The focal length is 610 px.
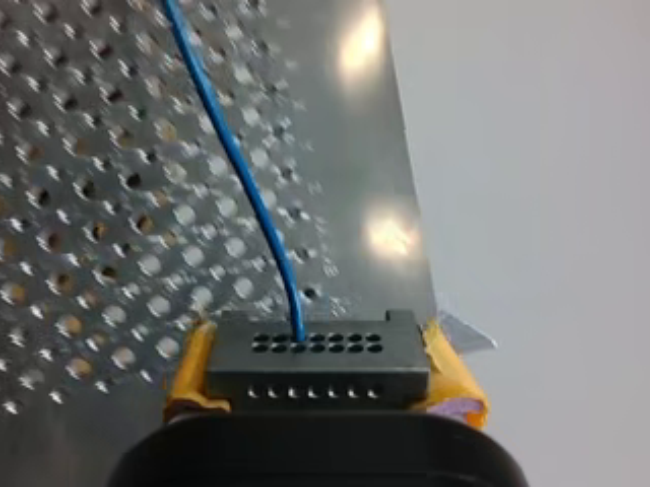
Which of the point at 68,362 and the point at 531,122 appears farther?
the point at 531,122

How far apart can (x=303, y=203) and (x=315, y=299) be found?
46 mm

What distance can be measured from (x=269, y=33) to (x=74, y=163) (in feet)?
0.352

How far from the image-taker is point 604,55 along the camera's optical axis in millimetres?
331

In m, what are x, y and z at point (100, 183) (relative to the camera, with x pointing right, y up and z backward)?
(-0.101, 0.027, -0.275)

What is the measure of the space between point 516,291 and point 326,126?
13.7cm

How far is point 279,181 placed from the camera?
0.290m

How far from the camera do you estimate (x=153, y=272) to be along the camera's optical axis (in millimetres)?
280

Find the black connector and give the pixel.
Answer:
(317, 364)

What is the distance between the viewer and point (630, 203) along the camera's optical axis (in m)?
0.340

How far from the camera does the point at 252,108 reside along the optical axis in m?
0.288

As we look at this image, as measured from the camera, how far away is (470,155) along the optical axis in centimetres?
32.1

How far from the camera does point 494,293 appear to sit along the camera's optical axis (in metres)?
0.330

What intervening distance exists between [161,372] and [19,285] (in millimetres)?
74

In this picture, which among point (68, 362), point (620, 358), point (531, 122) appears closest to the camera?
point (68, 362)

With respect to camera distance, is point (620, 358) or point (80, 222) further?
point (620, 358)

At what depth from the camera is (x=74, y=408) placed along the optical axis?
27.4 cm

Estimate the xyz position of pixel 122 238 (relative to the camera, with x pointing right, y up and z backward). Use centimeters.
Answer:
(-9.2, 0.2, -27.7)
